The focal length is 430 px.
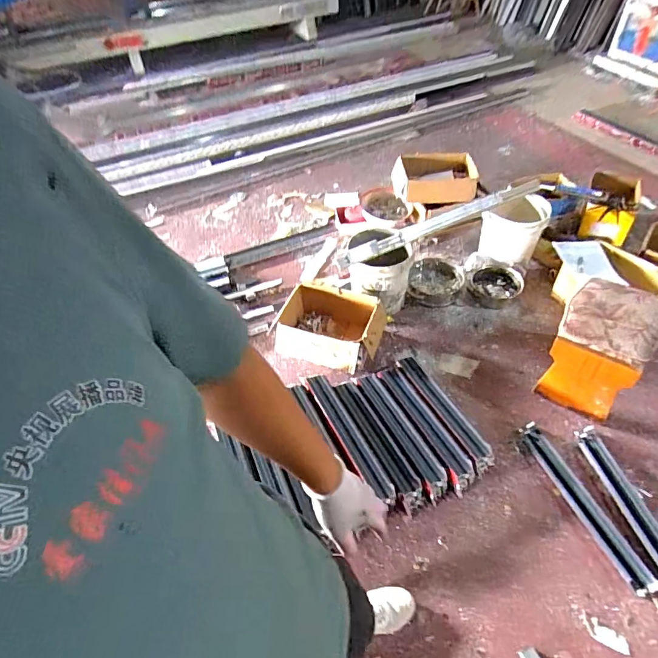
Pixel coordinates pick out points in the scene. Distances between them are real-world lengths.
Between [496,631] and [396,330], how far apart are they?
3.714ft

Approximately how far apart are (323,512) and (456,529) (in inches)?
39.11

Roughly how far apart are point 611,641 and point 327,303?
1471 mm

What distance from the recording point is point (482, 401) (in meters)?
1.713

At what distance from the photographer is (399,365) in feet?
5.669

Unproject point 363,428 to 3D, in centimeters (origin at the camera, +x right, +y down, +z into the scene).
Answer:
(12.5, 36.1, 158.2)

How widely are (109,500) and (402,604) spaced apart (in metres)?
1.292

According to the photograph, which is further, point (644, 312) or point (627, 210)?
point (627, 210)

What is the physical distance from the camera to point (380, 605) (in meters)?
1.196

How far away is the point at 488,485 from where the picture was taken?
1.462 metres

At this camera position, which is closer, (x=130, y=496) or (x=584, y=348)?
(x=130, y=496)

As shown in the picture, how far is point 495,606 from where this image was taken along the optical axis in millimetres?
1233

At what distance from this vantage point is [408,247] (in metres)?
1.856

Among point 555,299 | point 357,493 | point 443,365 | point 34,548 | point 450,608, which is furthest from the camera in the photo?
point 555,299

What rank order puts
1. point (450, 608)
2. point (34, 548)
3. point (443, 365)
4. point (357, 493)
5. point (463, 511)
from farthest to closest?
1. point (443, 365)
2. point (463, 511)
3. point (450, 608)
4. point (357, 493)
5. point (34, 548)

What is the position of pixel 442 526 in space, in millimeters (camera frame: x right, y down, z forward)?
(364, 633, 1393)

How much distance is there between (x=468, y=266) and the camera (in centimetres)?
223.3

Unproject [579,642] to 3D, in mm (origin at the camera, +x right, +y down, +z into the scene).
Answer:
(670, 837, 1162)

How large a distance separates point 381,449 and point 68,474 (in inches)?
56.33

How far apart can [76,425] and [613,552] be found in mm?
1619

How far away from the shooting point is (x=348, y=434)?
5.084 ft

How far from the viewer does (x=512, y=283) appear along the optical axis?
2056mm

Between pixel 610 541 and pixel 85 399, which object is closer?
pixel 85 399
